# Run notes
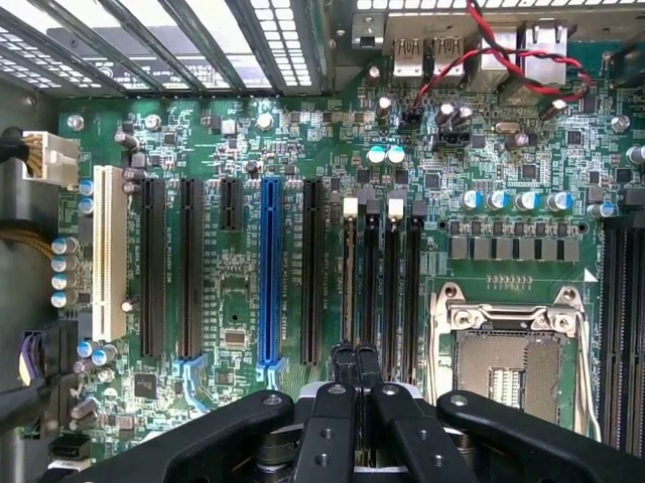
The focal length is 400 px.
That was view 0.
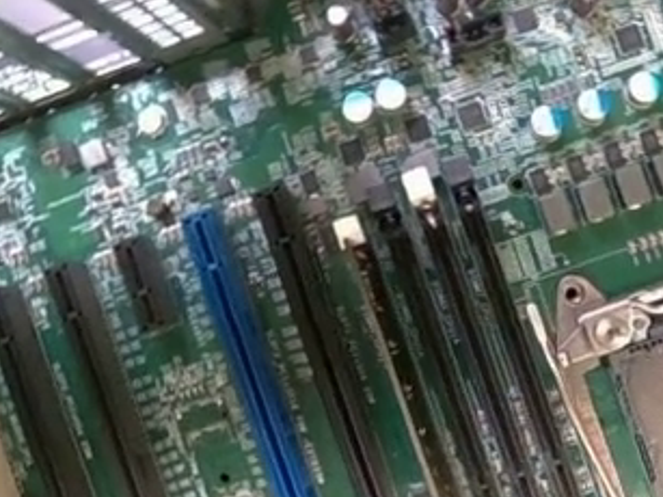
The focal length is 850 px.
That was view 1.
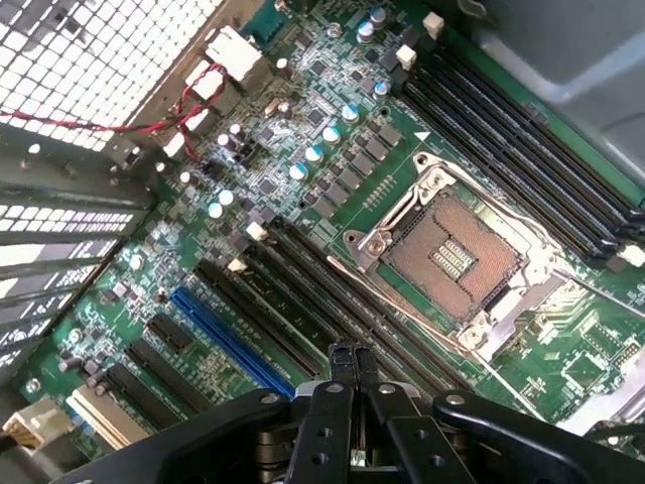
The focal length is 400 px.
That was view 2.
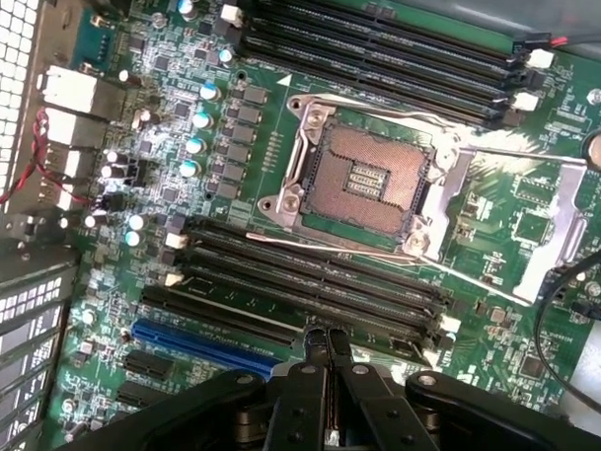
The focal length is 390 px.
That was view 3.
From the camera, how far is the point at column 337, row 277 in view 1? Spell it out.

nine inches

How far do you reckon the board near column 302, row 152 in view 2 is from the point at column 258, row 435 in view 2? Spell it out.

six inches

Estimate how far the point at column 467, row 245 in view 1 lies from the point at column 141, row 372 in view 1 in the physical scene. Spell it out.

four inches

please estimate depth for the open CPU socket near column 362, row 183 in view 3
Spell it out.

eight inches

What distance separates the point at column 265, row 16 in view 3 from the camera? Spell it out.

eight inches

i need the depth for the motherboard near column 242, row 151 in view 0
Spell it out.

eight inches

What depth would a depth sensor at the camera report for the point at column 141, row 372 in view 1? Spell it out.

nine inches

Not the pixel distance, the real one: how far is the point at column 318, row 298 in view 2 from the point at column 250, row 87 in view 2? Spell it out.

five inches

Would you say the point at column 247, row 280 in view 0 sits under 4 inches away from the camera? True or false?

false

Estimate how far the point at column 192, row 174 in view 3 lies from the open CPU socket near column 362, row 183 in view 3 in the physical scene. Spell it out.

four inches

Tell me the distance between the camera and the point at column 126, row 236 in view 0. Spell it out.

eight inches

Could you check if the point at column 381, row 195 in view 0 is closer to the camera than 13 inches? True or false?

true

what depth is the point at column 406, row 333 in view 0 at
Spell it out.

eight inches

